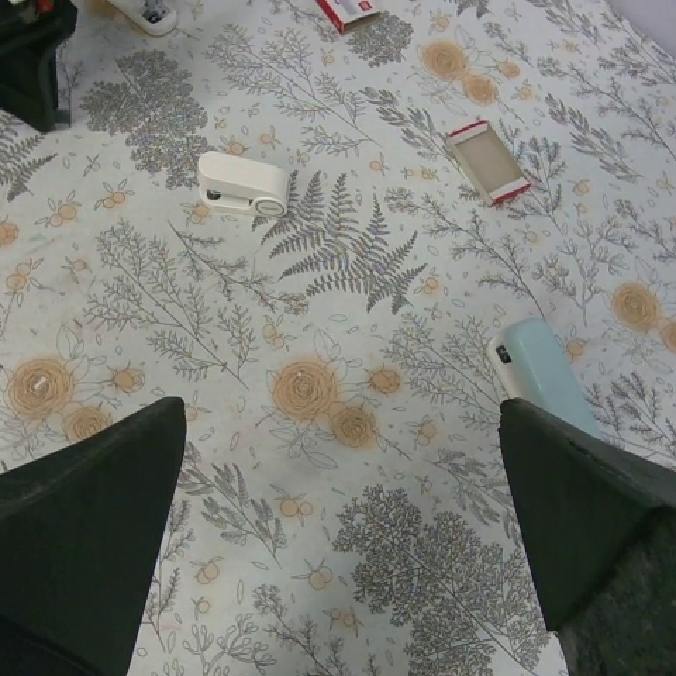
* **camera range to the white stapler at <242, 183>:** 38 centimetres.
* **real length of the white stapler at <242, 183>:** 6 centimetres.
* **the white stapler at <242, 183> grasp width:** 4 centimetres.
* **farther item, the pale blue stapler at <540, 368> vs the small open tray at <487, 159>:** The small open tray.
